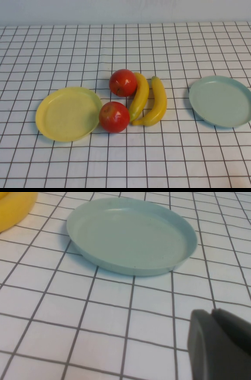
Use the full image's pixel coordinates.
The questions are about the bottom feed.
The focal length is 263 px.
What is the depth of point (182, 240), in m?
0.41
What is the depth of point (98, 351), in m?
0.26
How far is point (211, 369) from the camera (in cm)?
9.5
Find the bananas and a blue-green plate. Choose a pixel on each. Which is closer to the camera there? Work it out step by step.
Bananas: pixel (3, 208), depth ≈ 36.9 cm
Blue-green plate: pixel (131, 234), depth ≈ 41.1 cm
Depths: 36.9 < 41.1
Answer: bananas
